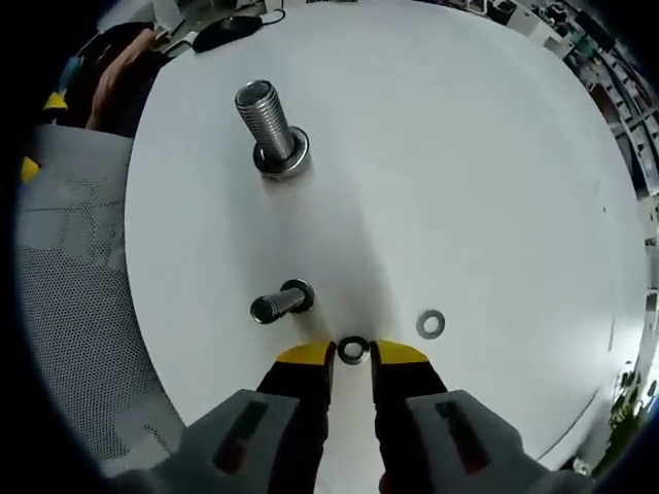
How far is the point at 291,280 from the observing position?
12.8cm

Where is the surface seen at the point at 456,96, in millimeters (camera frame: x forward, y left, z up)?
(156, -112, 151)

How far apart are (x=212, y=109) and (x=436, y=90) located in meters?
0.218

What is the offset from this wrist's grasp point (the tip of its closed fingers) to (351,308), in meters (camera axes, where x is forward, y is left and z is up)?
(0.006, 0.006, 0.017)

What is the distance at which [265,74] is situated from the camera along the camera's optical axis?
6.17 inches

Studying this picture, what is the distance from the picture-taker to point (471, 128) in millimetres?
151

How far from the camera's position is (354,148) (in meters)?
0.146

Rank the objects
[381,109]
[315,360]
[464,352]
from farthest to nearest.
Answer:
[381,109] > [464,352] > [315,360]

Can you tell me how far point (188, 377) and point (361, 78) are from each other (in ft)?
1.001

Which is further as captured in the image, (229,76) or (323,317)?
(229,76)

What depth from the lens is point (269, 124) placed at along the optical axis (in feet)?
0.289

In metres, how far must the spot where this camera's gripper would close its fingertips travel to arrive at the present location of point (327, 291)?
0.035

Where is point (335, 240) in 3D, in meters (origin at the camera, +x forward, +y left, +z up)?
(0.138, 0.005, 0.004)

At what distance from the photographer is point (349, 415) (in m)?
0.124

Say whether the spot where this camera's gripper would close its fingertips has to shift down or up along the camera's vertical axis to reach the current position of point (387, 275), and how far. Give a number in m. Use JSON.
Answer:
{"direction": "up", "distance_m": 0.038}

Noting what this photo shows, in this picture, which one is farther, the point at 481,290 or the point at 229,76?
the point at 229,76

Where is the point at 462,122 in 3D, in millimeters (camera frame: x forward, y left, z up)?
(151, -108, 112)

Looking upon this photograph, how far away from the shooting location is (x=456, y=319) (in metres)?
0.133

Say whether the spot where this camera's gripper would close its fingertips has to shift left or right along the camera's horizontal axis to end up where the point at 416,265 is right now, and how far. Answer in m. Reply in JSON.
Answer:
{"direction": "right", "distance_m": 0.036}

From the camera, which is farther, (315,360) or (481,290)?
(481,290)

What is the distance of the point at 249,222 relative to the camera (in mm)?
139

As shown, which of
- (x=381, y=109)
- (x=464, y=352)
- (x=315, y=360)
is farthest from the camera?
(x=381, y=109)

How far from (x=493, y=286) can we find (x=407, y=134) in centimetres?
13.5

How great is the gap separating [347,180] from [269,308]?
105mm

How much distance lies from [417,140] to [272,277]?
0.480 feet

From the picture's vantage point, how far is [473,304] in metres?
0.134

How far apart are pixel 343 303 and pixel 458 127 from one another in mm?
174
